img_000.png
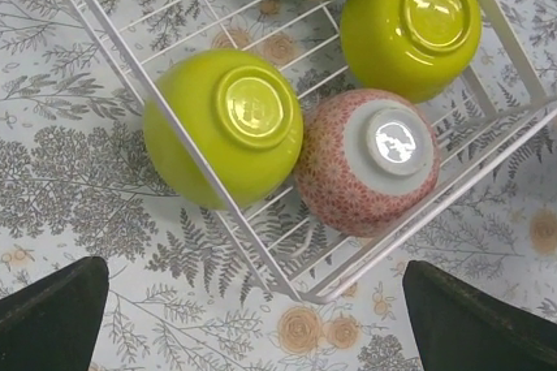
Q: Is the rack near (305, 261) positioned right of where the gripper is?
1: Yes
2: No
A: 1
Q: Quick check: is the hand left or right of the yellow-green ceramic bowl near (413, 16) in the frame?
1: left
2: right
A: 1
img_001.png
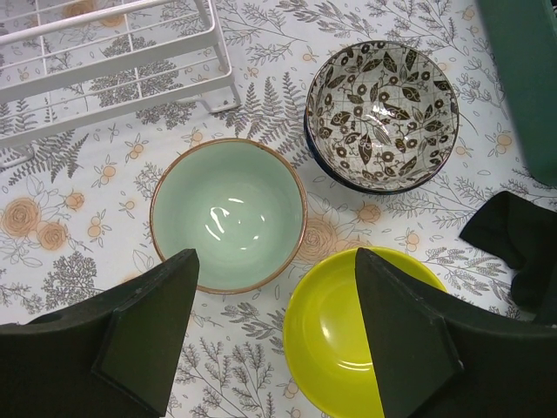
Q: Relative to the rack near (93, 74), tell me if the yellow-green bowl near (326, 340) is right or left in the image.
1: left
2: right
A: 2
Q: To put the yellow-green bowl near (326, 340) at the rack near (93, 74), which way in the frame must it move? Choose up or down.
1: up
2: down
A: 1
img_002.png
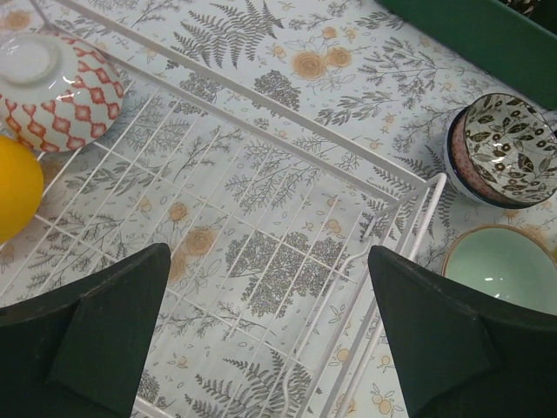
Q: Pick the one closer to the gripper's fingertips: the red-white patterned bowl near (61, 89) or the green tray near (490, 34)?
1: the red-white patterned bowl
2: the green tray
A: 1
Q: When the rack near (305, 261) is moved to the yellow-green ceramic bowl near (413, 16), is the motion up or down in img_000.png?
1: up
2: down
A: 1
